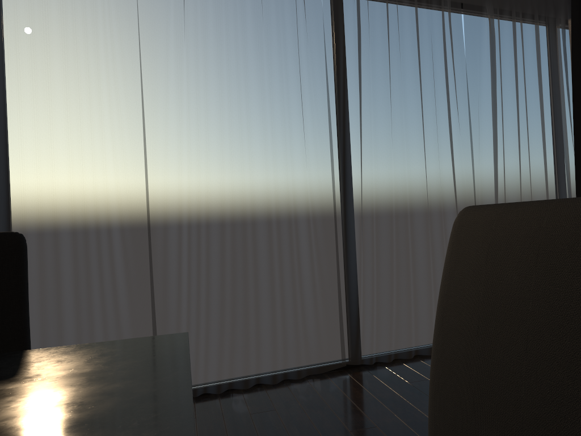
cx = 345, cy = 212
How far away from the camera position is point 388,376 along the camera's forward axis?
3.01m

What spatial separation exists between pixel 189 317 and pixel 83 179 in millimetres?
926

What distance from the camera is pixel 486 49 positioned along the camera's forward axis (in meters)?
3.67

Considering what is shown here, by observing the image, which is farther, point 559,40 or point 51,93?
point 559,40

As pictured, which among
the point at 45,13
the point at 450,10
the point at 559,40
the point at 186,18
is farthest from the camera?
the point at 559,40

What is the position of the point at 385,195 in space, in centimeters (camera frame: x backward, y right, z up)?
(-329, 26, 12)

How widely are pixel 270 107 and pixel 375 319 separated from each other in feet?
4.94

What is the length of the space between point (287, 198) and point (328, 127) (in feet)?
1.73

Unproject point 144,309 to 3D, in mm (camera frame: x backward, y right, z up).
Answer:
(-2685, -1082, -520)

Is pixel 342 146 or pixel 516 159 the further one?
pixel 516 159

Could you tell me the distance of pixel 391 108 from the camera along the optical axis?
10.9ft

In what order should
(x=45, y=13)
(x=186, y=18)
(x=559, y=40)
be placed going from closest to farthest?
(x=45, y=13), (x=186, y=18), (x=559, y=40)

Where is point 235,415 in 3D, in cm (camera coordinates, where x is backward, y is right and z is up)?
(-251, -55, -102)

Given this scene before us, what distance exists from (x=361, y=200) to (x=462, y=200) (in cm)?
82

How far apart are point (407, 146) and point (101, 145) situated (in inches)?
74.4

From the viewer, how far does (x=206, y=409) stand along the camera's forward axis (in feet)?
8.56

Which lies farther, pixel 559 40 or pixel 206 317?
pixel 559 40

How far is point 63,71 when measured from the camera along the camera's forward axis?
8.54 feet

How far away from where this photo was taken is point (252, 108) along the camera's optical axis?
2.98m

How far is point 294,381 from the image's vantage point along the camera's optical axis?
118 inches

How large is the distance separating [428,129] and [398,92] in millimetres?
336

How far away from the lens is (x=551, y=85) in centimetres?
397

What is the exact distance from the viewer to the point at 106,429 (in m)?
0.49
